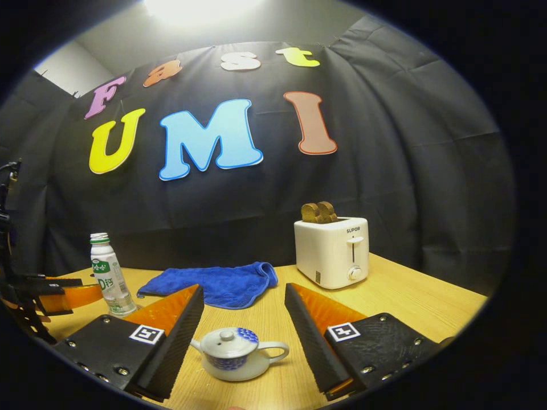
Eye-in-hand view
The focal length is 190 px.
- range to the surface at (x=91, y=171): 44.5 cm
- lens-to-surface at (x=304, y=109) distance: 62.8 cm
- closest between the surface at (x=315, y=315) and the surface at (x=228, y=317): the surface at (x=315, y=315)
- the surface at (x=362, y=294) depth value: 29.4 cm
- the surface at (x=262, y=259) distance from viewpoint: 56.1 cm
